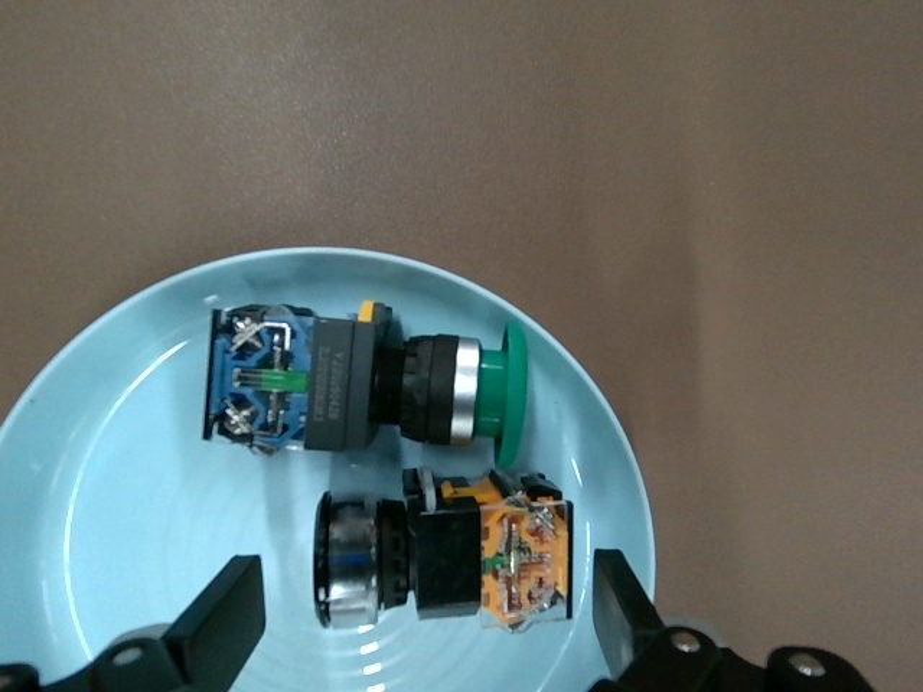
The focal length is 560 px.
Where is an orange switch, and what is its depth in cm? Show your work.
Position in the image: (455, 564)
Endpoints: (316, 545), (570, 553)
Size in pixels = sqrt((570 - 316)^2 + (553 - 545)^2) = 254 px
Real size ≈ 6.6 cm
Depth = focal length * real size / size in pixels = 560 * 6.6 / 254 = 14.6 cm
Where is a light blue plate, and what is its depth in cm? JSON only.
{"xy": [87, 492], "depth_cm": 16.0}
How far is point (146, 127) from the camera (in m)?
0.159
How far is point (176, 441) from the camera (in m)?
0.162
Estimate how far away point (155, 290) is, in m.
0.140
